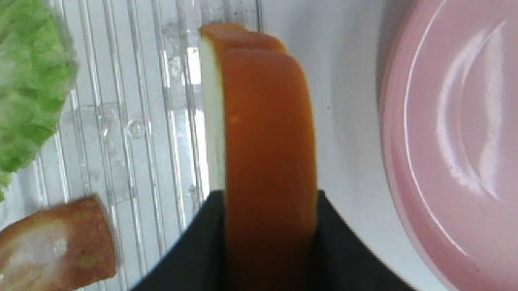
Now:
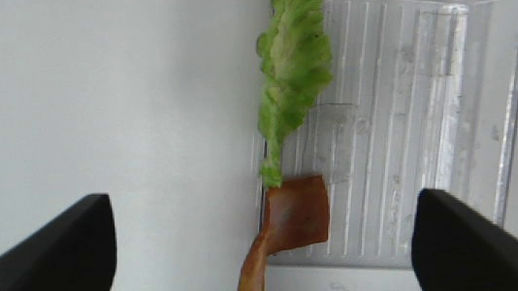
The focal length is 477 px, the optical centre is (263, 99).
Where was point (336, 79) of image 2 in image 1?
[88, 73]
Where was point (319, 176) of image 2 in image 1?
[93, 197]
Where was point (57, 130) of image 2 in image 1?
out of view
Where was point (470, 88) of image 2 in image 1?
hidden
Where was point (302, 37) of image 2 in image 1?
[16, 27]
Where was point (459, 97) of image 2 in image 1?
hidden
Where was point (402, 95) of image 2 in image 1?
[178, 82]
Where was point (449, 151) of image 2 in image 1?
hidden
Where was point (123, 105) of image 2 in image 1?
out of view
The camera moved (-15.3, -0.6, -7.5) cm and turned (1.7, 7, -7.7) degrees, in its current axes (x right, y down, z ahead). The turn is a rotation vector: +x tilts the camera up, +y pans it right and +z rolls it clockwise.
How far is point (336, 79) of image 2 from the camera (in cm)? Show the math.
Same point in image 1: (88, 73)
Lens distortion: small
Corrected for the turn = (88, 73) rotated by (-1.7, -7, 7.7) degrees = (24, 58)
Shift in x = 24 − 336 = -312 px
Pixels from centre = 24 − 263 = -239 px
Depth = (focal length × move right − pixels from centre × move ahead) / shift = (477 × (-15.3) − (-239) × (-7.5)) / (-312) = (-7298.1 − 1792.5) / (-312) = -9090.6 / (-312) = 29.1 cm
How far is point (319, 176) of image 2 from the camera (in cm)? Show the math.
Same point in image 1: (93, 197)
Lens distortion: small
Corrected for the turn = (93, 197) rotated by (-1.7, -7, 7.7) degrees = (9, 188)
Shift in x = 9 − 319 = -310 px
Pixels from centre = 9 − 263 = -254 px
Depth = (focal length × move right − pixels from centre × move ahead) / shift = (477 × (-15.3) − (-254) × (-7.5)) / (-310) = (-7298.1 − 1905) / (-310) = -9203.1 / (-310) = 29.7 cm
